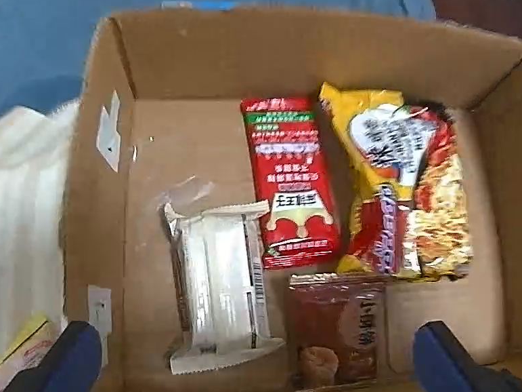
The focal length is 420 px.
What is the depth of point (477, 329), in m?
0.308
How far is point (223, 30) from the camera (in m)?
0.258
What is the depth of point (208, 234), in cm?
27.8
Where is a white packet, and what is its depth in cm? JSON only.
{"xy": [216, 246], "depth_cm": 27.4}
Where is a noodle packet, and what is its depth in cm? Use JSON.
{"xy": [407, 215], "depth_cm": 28.4}
